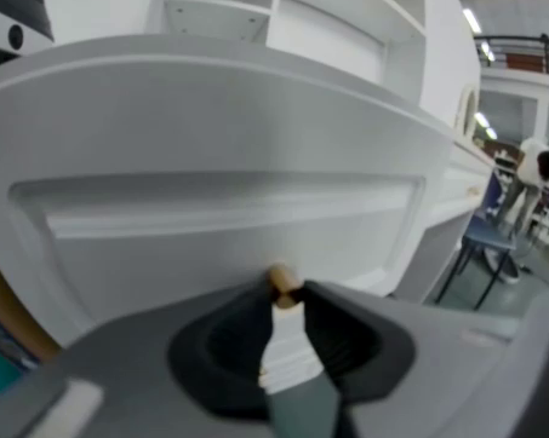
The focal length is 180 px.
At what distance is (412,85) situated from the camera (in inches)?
21.29

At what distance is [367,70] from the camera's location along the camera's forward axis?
0.63m

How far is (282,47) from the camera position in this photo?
0.49 m

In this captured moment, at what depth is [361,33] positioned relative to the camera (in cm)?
52.3

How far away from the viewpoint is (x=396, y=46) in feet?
1.73

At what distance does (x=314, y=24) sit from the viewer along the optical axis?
46.7cm

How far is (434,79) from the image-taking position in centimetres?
56.6

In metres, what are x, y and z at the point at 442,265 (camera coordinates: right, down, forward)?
(0.644, 0.204, 0.547)

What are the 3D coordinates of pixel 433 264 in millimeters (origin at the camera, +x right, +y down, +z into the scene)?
(625, 203, 582)

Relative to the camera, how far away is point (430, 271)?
1.934 ft

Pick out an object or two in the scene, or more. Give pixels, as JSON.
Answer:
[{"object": "small knob", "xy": [280, 278]}, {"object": "white panelled drawer", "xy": [200, 217]}]
